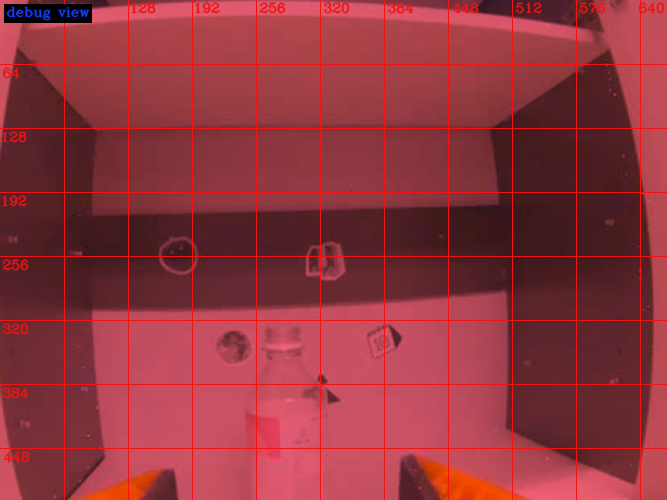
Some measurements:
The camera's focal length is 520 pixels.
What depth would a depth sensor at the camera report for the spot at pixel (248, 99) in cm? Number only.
49.6
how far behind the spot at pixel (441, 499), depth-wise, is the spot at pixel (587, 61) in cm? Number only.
29.1
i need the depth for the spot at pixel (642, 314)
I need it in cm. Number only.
37.3
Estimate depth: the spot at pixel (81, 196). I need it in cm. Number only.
49.3
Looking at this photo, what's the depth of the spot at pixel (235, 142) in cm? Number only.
57.1
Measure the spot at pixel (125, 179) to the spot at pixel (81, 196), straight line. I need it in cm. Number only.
6.3
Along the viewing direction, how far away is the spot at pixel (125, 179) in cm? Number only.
54.1
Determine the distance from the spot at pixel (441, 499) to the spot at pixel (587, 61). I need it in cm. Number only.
46.3
